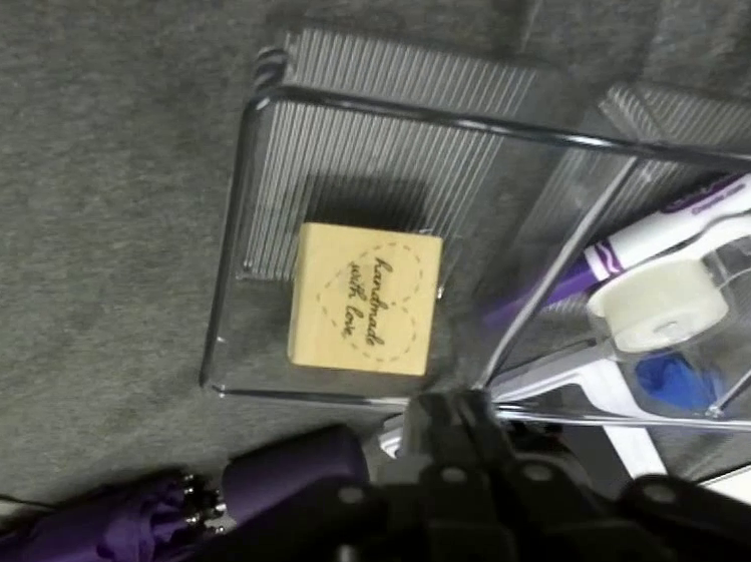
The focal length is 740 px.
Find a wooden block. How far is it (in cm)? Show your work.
Pixel: (365, 268)
Edges: (356, 370), (372, 230)
Size in the image = √((372 - 356)² + (370 - 230)²) = 141 px
True size ≈ 5.1 cm
Distance from the camera = focal length × true size / size in the image = 740 × 5.1 / 141 = 26.8 cm
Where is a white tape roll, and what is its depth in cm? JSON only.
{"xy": [659, 304], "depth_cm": 31.6}
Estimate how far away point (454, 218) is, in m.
0.282
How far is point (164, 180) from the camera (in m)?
0.260
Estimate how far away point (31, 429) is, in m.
0.370
